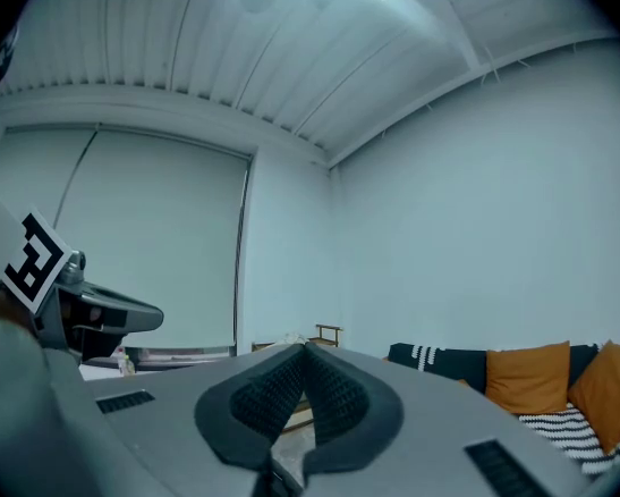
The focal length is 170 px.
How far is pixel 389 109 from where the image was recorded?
1739mm

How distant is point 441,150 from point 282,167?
6.051 feet

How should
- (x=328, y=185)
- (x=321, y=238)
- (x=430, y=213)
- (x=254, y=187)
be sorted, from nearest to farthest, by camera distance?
(x=430, y=213)
(x=254, y=187)
(x=321, y=238)
(x=328, y=185)

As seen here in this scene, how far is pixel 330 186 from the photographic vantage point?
264.4 centimetres

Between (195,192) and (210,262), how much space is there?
793mm

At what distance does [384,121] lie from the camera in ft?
5.92

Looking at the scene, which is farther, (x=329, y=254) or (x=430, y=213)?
(x=329, y=254)

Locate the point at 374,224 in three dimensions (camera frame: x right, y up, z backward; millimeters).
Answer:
(762, 291, -1978)

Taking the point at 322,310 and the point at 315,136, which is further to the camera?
the point at 315,136

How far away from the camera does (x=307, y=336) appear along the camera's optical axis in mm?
1781

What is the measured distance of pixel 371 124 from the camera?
6.396 ft

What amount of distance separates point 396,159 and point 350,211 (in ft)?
2.88

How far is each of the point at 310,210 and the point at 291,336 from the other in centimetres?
152.9

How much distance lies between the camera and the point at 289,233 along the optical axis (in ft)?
6.43

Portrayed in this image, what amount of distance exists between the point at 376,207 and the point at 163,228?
91.31 inches

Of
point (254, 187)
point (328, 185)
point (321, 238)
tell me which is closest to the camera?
point (254, 187)

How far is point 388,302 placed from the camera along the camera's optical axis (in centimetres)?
165.0

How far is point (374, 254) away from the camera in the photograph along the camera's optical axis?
6.242 ft

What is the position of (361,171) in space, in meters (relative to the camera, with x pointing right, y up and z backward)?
(0.719, 1.077, -2.293)

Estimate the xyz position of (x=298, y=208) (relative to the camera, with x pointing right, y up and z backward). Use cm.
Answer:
(-14.0, 50.6, -213.7)

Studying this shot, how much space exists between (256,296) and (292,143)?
2.04m

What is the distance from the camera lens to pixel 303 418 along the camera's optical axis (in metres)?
1.15
